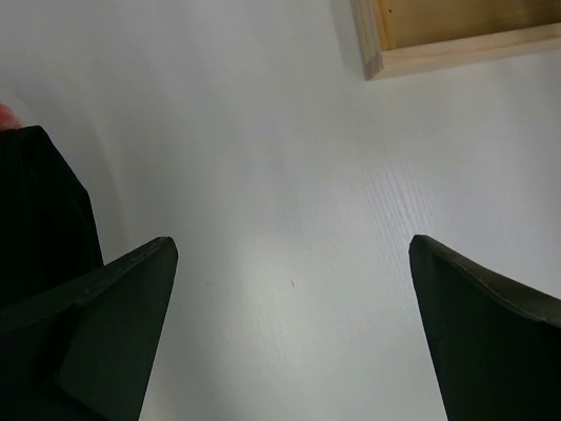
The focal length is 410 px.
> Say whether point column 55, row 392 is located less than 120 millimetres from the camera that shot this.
Yep
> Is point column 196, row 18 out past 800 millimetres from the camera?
Nope
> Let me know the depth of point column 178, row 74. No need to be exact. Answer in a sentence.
I'd estimate 407 millimetres.
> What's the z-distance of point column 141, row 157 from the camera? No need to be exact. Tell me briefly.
About 406 millimetres.
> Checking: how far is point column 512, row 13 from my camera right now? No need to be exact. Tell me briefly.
441 millimetres.
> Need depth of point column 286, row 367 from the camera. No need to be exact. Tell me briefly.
Looks like 431 millimetres.
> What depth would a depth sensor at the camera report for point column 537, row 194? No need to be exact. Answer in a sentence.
It's 456 millimetres away.
